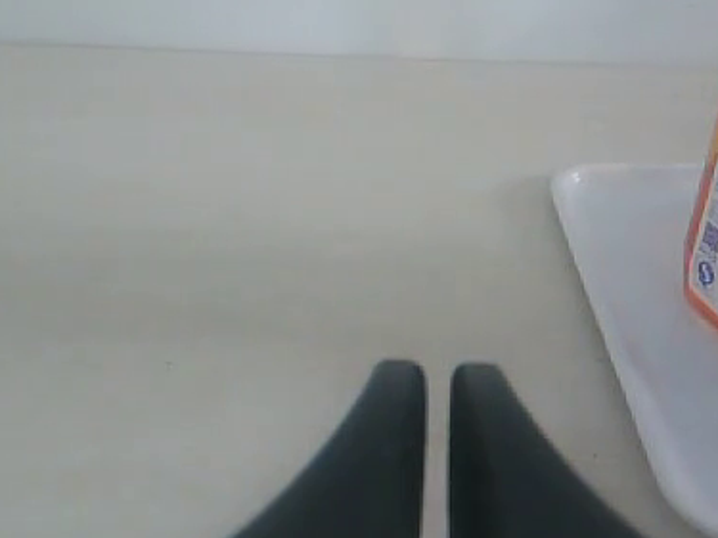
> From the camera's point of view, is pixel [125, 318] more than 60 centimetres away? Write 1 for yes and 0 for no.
0
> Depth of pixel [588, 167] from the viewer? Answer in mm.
525
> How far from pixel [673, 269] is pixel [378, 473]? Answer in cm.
39.5
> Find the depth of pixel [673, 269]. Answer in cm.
45.2
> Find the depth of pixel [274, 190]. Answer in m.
0.515
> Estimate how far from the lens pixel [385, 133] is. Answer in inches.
22.6
